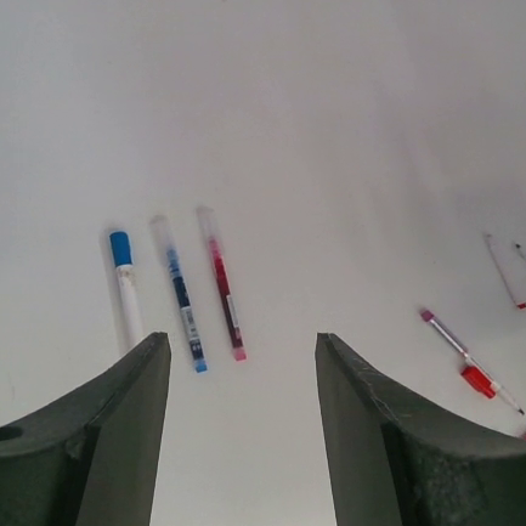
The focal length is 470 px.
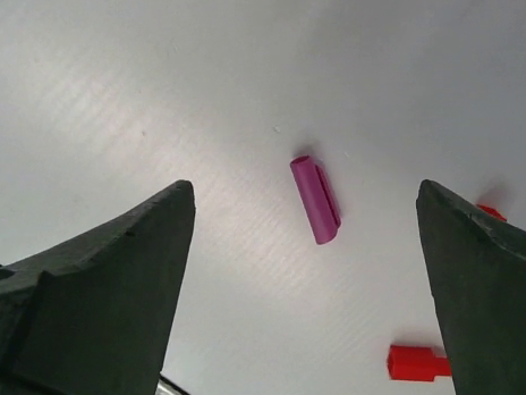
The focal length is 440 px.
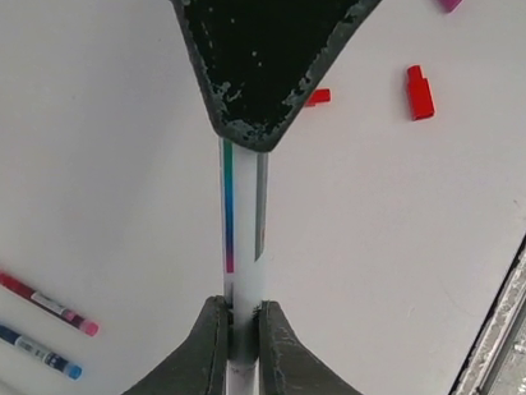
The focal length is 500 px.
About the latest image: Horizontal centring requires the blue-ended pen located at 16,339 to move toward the right.
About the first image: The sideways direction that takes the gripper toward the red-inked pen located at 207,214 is left.
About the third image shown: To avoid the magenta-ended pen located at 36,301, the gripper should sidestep right.
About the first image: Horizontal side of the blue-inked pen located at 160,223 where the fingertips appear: right
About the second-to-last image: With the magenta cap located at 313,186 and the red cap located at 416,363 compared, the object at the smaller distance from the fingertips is the magenta cap.
